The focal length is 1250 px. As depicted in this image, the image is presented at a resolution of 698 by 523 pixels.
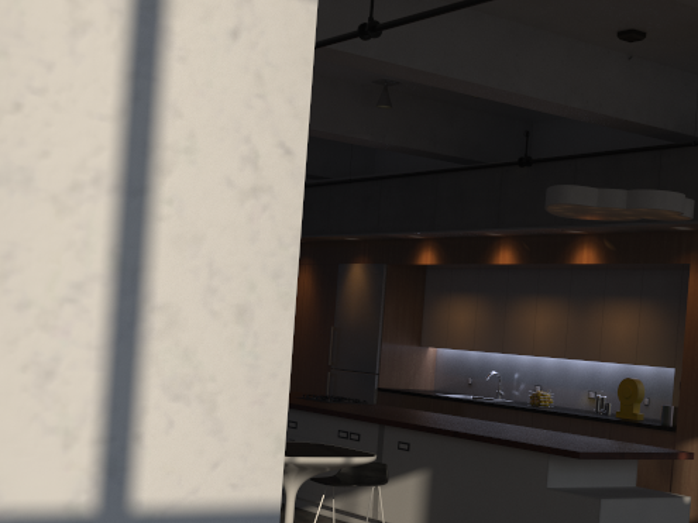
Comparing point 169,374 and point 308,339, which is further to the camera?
point 308,339

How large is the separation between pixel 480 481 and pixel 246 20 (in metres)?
8.03

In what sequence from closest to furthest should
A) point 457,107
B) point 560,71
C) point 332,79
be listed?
point 560,71
point 332,79
point 457,107

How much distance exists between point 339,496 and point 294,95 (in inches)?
374

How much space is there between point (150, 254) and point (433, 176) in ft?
37.6

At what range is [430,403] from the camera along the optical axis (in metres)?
13.2

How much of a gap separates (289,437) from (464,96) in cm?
364

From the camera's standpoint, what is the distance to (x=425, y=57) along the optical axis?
8.74m

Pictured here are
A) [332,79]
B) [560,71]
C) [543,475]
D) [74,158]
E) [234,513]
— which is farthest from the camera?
[332,79]

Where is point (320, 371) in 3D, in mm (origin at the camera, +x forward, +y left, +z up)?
(15079, 338, -1329)

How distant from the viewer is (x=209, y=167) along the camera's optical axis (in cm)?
138

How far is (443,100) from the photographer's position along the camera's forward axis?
40.7ft

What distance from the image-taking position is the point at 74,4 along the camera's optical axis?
1.30 meters

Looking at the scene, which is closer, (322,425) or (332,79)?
(322,425)

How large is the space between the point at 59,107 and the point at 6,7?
0.10 meters

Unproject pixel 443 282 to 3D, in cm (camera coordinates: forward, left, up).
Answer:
(1412, -107, -24)

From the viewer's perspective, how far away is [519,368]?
43.4 ft

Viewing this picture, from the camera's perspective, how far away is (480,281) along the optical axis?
13579mm

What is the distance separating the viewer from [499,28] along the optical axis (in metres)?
9.11

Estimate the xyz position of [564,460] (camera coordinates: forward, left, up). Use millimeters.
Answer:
(8632, -1518, -1396)

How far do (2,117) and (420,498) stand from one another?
28.7 ft

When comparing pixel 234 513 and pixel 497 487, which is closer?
pixel 234 513

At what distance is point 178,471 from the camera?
1361mm
